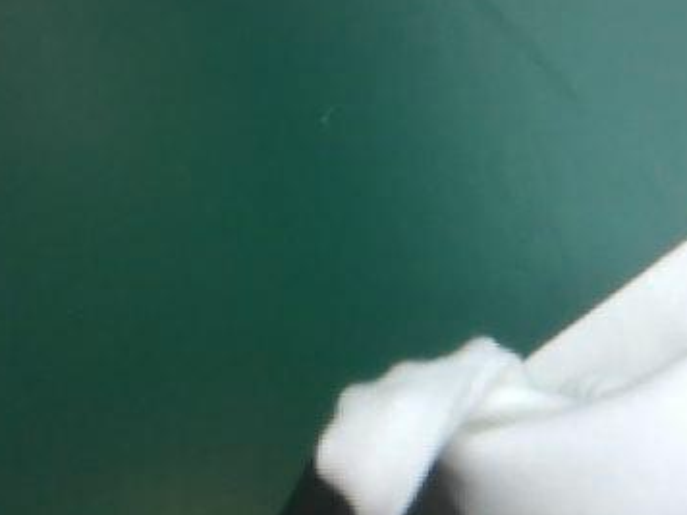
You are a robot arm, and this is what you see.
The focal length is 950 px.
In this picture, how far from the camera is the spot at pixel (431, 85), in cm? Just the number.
17.2
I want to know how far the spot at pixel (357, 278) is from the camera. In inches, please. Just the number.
6.8
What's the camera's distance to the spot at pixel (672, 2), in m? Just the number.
0.164
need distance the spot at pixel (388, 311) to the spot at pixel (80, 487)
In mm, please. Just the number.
68
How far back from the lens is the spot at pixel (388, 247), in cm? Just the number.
17.1
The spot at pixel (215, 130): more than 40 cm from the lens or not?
No
